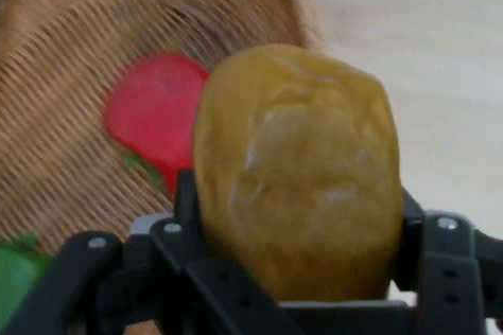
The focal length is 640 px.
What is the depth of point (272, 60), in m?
0.151
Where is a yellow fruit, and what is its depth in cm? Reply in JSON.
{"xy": [296, 148], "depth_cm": 13.3}
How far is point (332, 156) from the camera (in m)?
0.134
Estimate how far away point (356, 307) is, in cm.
11.1
